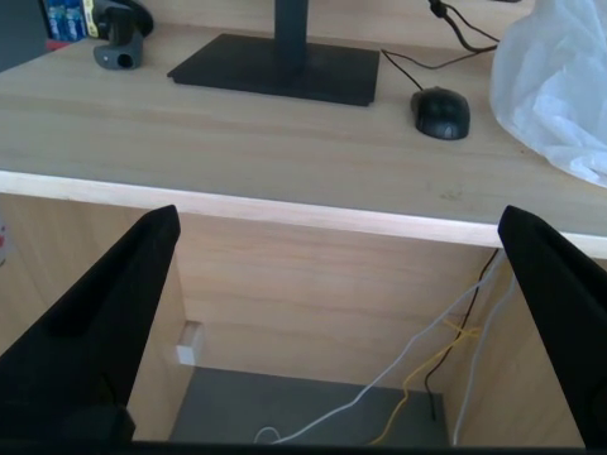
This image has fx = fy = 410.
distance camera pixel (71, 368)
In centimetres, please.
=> It's roughly 7.3 centimetres from the lens.
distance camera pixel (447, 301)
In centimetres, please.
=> Approximately 92.7 centimetres.
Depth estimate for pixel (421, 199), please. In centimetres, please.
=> I'd say 29.7 centimetres.
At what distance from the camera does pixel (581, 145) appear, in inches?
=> About 13.1 inches from the camera.
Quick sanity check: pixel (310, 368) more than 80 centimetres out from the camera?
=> yes
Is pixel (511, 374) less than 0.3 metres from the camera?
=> no
